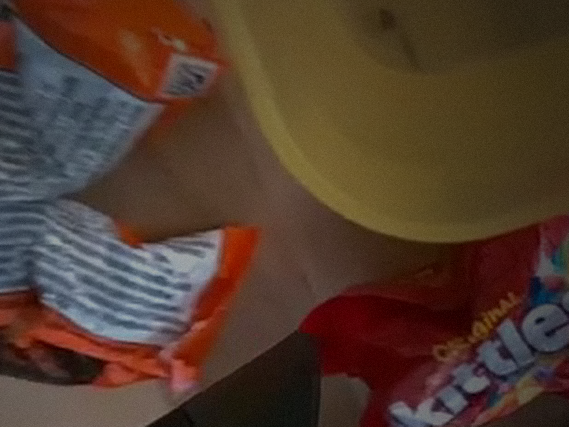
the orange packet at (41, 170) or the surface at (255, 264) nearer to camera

orange packet at (41, 170)

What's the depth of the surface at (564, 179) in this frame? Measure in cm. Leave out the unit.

6.3

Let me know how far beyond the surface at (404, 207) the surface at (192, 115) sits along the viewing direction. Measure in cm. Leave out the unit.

6.5

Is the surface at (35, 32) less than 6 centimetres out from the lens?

No.

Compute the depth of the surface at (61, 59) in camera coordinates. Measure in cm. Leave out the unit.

10.0

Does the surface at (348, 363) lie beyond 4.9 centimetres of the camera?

Yes.

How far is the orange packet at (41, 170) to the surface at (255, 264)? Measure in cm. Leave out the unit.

4.6

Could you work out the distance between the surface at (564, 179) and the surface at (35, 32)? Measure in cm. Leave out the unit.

7.9

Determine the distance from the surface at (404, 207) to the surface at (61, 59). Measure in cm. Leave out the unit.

6.2

